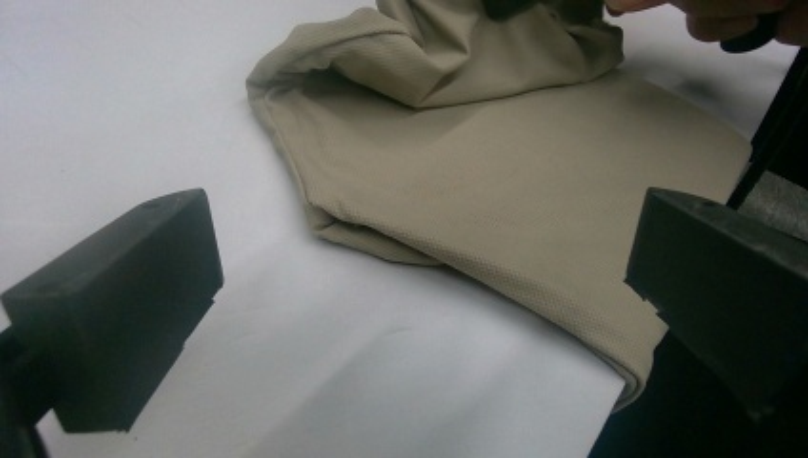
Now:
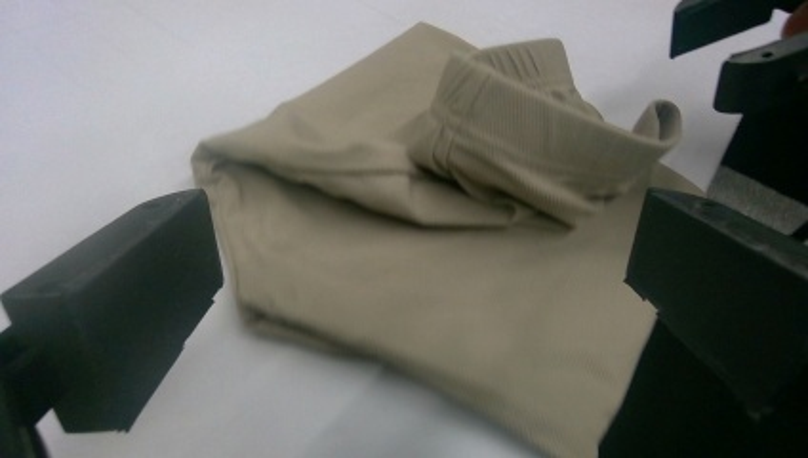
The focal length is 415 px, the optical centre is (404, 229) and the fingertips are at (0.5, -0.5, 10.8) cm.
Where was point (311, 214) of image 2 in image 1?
[363, 129]
